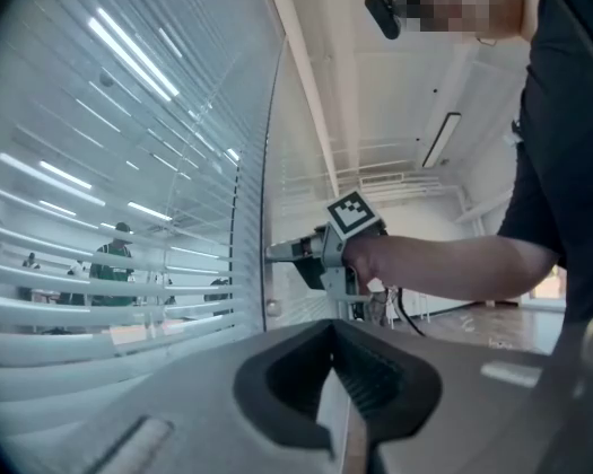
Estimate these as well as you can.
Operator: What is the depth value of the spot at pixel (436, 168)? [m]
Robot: 2.63 m
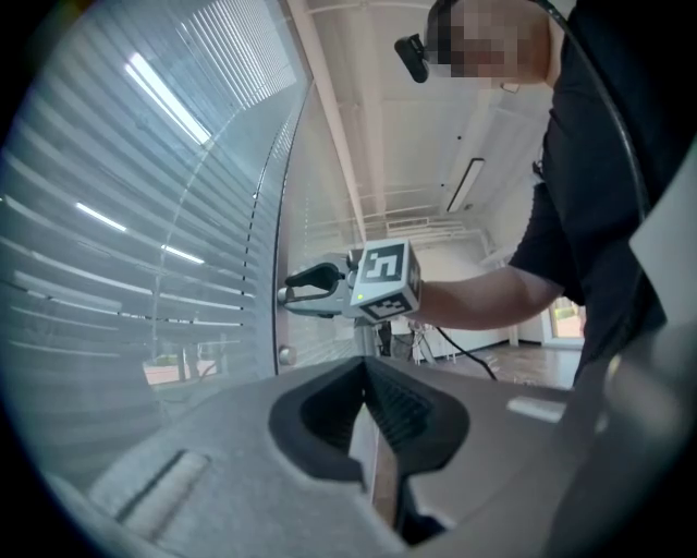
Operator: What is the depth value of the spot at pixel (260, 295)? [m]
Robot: 0.24 m
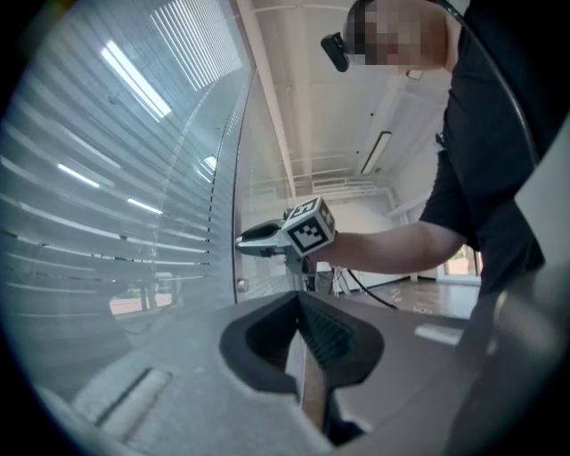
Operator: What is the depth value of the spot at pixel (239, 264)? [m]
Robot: 0.28 m
